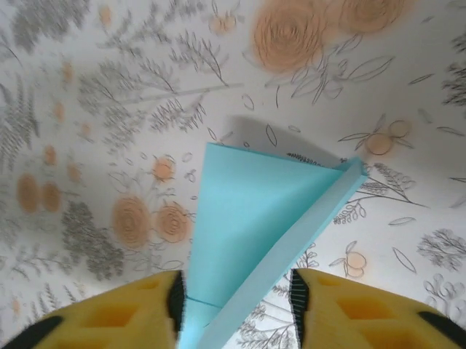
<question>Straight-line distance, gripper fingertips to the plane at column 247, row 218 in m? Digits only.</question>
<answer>0.060</answer>
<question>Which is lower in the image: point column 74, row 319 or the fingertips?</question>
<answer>point column 74, row 319</answer>
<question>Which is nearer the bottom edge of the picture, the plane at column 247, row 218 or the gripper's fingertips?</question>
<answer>the gripper's fingertips</answer>
